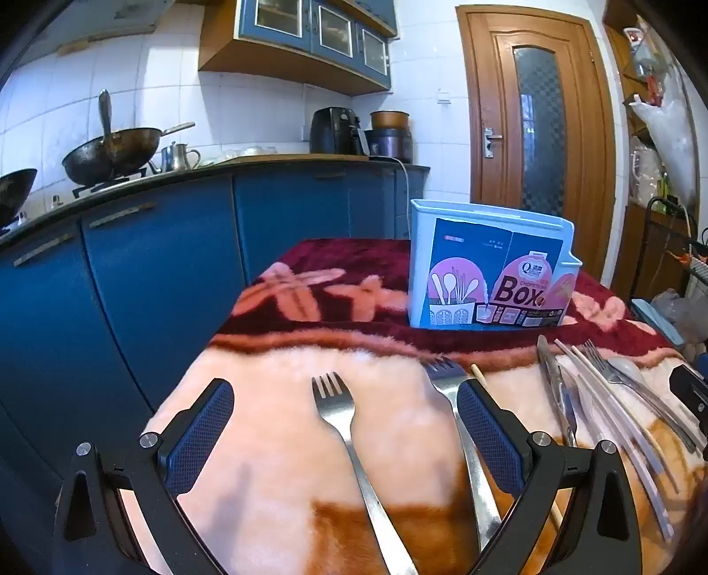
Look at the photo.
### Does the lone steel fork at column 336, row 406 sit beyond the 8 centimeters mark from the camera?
Yes.

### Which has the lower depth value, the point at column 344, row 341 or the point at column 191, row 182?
The point at column 344, row 341.

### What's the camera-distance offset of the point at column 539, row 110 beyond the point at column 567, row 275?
~69.6 centimeters.

